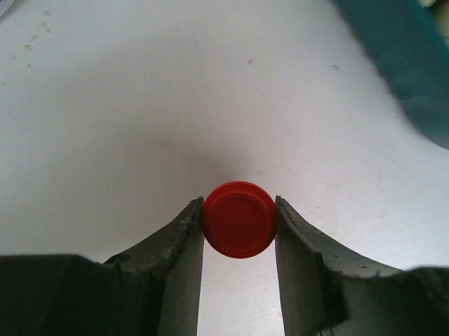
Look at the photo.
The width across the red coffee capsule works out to 3.2 centimeters.
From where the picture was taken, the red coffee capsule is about 12.0 centimeters away.
